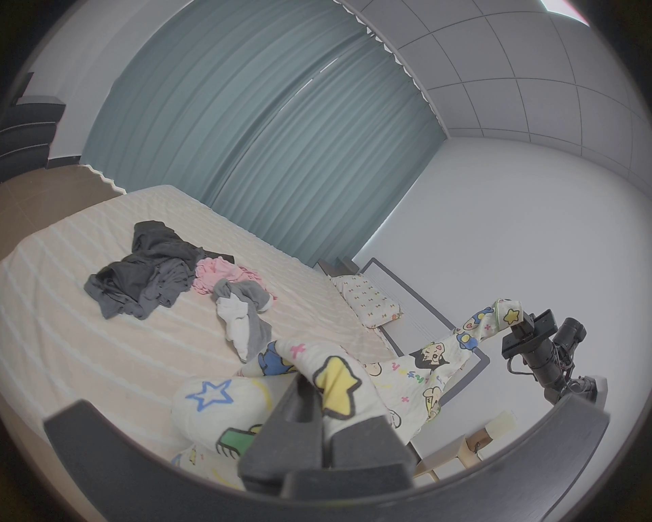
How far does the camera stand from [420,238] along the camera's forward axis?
63.03 inches

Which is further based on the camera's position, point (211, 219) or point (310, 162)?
point (310, 162)

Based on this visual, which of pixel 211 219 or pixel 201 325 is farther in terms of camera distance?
pixel 211 219

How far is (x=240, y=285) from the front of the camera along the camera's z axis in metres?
0.57

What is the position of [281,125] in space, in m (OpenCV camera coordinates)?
(-0.379, -1.168, 1.271)

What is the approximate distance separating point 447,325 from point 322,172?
167.7 cm

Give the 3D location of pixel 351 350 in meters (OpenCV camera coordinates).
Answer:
(0.139, 0.463, 0.844)

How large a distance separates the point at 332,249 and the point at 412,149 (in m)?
1.58

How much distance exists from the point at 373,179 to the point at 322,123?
80.1 centimetres

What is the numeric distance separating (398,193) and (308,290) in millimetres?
1650

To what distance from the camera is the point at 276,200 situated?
156.4 centimetres

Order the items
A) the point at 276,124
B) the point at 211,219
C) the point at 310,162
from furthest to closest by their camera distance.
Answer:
1. the point at 310,162
2. the point at 276,124
3. the point at 211,219

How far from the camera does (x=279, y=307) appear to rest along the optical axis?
2.543 ft

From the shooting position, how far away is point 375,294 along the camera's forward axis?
154.2 centimetres

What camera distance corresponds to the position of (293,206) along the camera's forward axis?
1.64 meters

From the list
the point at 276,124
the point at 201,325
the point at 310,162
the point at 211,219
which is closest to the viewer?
the point at 201,325

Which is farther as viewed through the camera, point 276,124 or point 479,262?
point 276,124

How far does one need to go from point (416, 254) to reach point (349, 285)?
2.324 feet

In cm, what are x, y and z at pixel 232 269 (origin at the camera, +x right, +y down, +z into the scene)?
(-34.6, 3.2, 61.5)

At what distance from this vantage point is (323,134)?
4.647 feet

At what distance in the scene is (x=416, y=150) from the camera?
1.79 m

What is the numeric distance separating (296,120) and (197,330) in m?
1.68

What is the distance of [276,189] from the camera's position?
151.7 cm
